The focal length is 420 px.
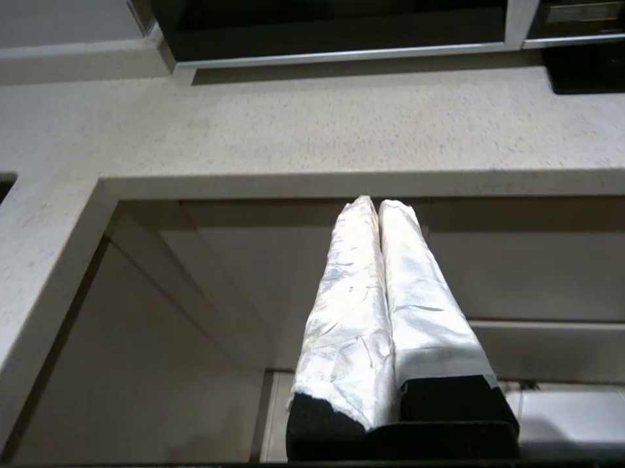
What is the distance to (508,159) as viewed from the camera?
383 mm

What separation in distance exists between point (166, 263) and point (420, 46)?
0.421 m

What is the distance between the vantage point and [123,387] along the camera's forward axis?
0.526m

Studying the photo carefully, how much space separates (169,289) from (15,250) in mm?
218

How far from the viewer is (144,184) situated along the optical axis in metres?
0.466

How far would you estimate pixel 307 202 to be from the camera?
1.533 feet

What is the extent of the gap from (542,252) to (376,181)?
0.257 meters

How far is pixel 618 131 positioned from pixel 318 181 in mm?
286

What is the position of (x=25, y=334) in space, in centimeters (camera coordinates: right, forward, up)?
(-24.7, 37.6, -8.7)

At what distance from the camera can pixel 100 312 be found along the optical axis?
47.8cm

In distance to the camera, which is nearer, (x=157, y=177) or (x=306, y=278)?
(x=157, y=177)

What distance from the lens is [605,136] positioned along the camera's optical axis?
38.2 cm

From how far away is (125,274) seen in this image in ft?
1.704

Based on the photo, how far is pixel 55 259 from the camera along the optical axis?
1.348ft

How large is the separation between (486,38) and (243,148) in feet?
0.905

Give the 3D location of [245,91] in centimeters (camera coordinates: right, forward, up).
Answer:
(-7.8, 50.4, 16.6)

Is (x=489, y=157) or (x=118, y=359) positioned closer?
(x=489, y=157)

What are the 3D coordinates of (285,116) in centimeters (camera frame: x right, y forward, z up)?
(-2.9, 46.8, 12.8)

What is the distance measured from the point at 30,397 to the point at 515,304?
610 millimetres

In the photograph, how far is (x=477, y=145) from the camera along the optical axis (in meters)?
0.398
